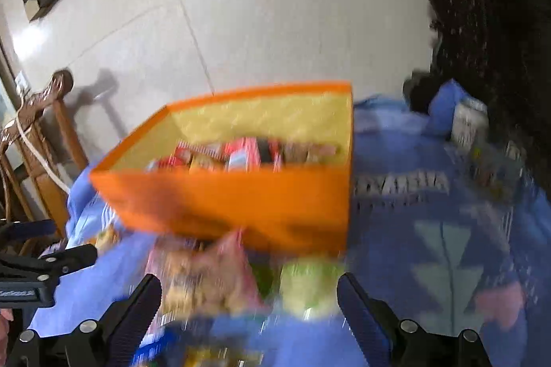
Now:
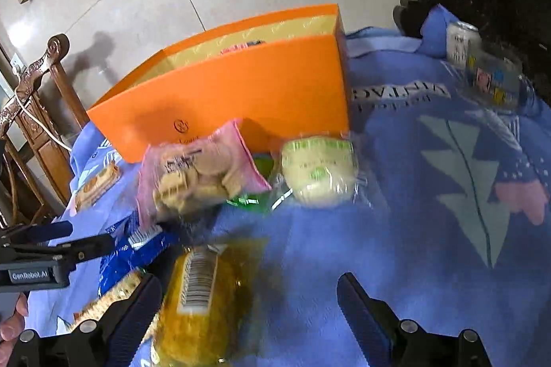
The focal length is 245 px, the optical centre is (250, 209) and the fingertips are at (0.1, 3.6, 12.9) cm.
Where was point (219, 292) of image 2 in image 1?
out of view
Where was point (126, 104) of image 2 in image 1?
[128, 181]
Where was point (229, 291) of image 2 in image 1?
out of view
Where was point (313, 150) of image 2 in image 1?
[310, 280]
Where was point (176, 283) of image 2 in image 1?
out of view
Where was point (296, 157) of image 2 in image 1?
[293, 282]
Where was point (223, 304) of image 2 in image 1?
out of view
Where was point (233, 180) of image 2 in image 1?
[234, 302]
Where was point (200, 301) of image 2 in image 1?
out of view
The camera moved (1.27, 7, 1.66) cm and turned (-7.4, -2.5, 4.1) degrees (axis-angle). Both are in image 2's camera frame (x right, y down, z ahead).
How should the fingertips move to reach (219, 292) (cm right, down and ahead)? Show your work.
Same point in image 1: out of view, so can't triangulate
Estimated depth ~ 13.5 cm
Right of the camera ~ -1.8 cm
Down from the camera ~ 4.8 cm
Offset = (right, down, depth) - fingertips = (-1.8, 4.8, 13.5) - (0.1, 3.6, 12.9) = (-1.9, 1.2, 0.6) cm
Between the fingers? maybe
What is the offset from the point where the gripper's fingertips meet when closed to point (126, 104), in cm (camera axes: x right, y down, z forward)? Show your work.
Same point in image 1: (128, 181)
Lens distortion: too large to triangulate
Estimated depth ~ 23.7 cm
Right of the camera ~ -14.3 cm
Down from the camera ~ -12.2 cm
Offset = (right, down, depth) - fingertips = (-14.3, -12.2, 23.7) - (0.1, 3.6, 12.9) = (-14.4, -15.8, 10.8) cm
Between the fingers? no
